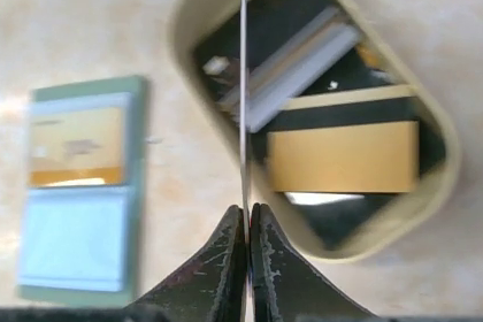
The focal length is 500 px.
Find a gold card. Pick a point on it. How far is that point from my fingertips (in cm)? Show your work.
Where the fingertips would meet: pixel (250, 216), depth ≈ 14.9 cm
Gold card: pixel (75, 137), depth ≈ 35.7 cm
Ahead = object depth - fingertip depth = 35.7 - 14.9 = 20.8 cm
Right of the fingertips ≈ -13.2 cm
Down from the fingertips ≈ -2.8 cm
Distance = √(ahead² + right² + down²) = √(20.8² + (-13.2)² + (-2.8)²) = 24.8 cm
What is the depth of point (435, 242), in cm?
26.7
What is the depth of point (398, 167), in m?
0.246
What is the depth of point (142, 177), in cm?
34.3
